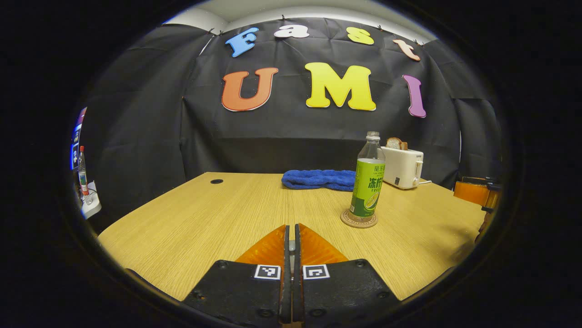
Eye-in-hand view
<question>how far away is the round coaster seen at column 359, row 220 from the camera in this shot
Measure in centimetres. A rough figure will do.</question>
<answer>Close to 26 cm.</answer>
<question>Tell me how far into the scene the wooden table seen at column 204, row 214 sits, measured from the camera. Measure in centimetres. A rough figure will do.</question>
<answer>Around 29 cm.</answer>
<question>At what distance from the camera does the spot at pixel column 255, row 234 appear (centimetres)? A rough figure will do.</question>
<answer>The camera is 24 cm from the spot at pixel column 255, row 234.</answer>
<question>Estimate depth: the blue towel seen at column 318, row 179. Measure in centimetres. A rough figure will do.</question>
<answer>Estimated at 48 cm.</answer>
